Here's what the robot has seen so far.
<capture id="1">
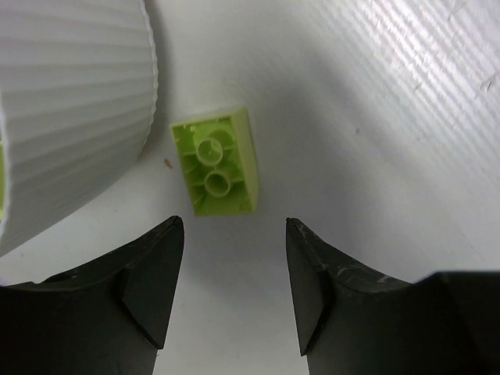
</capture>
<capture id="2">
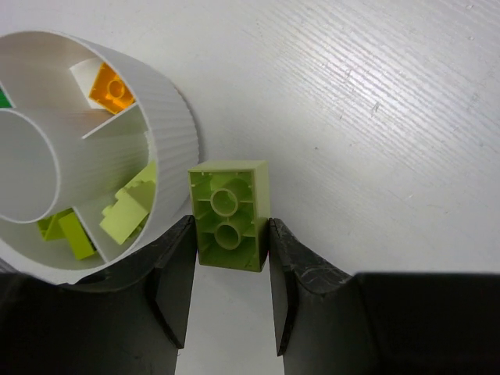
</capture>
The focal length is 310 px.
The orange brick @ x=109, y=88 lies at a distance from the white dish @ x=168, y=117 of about 2.3 in.
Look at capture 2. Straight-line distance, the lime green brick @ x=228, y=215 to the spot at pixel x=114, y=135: 4.4 in.
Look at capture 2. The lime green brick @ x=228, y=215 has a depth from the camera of 5.3 in.
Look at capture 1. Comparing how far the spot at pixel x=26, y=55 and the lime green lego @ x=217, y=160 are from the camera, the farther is the lime green lego @ x=217, y=160.
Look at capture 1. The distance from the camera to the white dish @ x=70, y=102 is 3.5 in.
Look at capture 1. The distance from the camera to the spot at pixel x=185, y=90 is 6.1 in.
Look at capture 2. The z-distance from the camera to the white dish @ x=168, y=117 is 7.5 in.
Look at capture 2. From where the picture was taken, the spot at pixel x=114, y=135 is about 7.9 in away.
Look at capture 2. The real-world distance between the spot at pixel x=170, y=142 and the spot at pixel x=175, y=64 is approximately 3.9 in.
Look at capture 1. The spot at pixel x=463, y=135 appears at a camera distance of 5.1 in.
